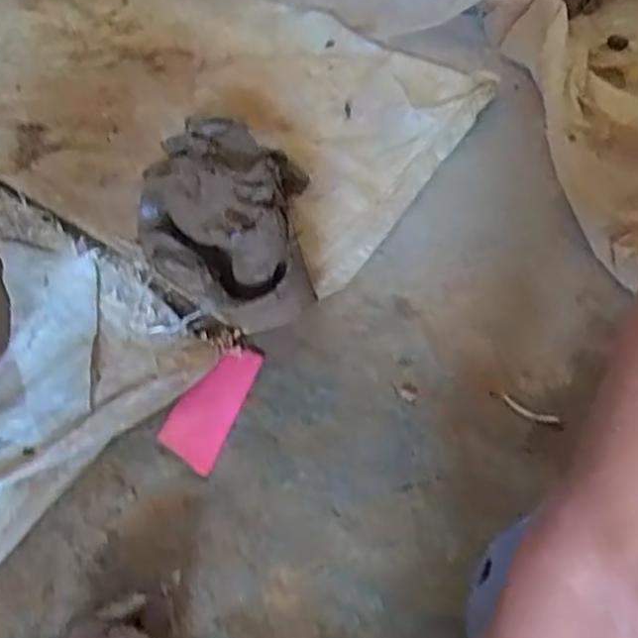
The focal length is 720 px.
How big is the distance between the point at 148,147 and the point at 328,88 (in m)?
0.217

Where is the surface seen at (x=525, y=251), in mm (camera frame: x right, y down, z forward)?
(194, -64, 682)

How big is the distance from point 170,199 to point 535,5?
54.6 cm

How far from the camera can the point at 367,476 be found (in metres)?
0.540

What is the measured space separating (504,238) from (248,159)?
256 mm

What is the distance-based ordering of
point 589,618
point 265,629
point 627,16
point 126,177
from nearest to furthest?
1. point 589,618
2. point 265,629
3. point 126,177
4. point 627,16

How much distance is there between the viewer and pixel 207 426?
54.6 cm

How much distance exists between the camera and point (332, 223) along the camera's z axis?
0.695 meters

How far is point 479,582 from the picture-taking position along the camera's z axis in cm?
46.8

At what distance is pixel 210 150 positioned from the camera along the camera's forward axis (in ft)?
2.159

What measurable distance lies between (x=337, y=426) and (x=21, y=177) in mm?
413

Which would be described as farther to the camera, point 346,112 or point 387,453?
point 346,112

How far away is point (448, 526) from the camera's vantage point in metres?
0.519

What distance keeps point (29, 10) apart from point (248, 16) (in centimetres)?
30.7

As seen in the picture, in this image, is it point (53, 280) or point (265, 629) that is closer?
point (265, 629)

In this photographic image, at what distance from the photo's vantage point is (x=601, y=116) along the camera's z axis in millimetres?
728

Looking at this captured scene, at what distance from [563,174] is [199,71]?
1.416ft

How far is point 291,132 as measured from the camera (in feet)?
2.573

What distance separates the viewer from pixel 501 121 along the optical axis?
2.619ft

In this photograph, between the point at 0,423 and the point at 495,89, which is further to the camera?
the point at 495,89

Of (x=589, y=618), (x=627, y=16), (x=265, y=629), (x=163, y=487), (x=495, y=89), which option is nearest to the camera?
(x=589, y=618)

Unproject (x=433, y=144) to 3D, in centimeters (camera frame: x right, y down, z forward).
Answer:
(12.2, -18.7, 76.4)

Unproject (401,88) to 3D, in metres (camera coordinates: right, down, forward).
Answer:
(0.096, -0.266, 0.823)
